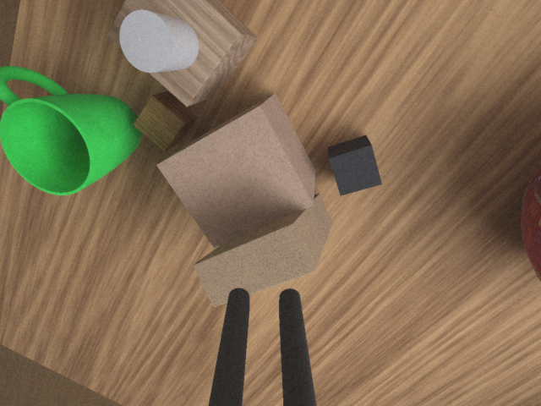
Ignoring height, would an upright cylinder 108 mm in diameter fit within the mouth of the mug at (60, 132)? no
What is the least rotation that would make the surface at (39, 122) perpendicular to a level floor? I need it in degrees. 3°
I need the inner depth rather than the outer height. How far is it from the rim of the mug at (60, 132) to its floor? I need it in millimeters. 78 mm
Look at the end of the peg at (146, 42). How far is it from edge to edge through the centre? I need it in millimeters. 30 mm
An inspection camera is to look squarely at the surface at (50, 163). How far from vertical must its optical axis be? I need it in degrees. 87°
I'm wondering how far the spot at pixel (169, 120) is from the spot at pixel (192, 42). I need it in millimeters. 82 mm
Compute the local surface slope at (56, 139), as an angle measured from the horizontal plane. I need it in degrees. 85°
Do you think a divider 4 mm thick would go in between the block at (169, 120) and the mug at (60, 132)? yes
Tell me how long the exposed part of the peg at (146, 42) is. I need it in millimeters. 39 mm
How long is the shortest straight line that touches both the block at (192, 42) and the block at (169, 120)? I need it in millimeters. 25 mm
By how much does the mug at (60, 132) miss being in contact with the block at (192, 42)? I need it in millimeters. 55 mm
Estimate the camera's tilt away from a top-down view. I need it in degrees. 26°
